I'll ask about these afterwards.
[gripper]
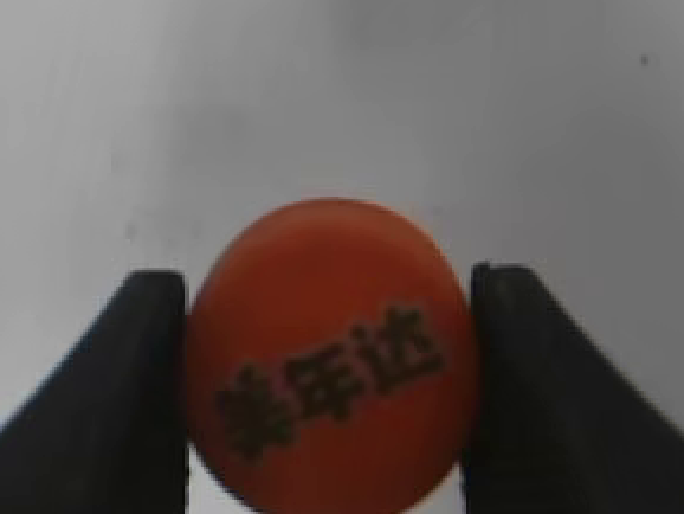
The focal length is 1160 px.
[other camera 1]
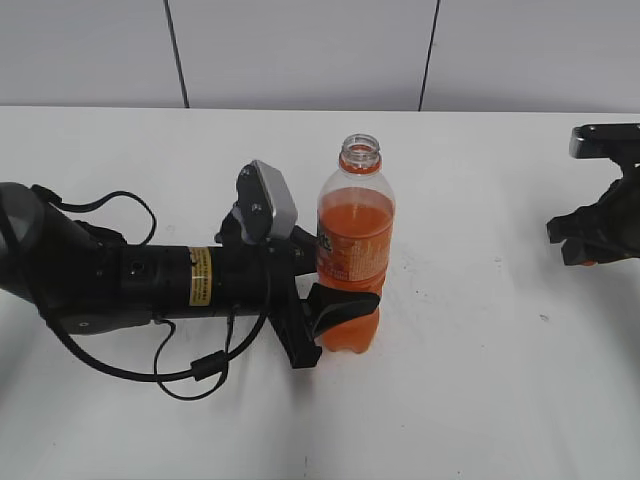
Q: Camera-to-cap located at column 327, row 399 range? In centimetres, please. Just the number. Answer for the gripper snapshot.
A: 10.8
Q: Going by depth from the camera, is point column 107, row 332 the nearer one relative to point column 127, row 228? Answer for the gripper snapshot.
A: yes
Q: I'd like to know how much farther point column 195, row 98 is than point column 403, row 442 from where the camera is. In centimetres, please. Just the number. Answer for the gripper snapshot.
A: 5.1
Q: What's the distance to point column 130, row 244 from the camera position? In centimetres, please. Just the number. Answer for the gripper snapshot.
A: 16.3
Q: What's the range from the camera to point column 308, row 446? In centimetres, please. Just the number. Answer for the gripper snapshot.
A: 10.9
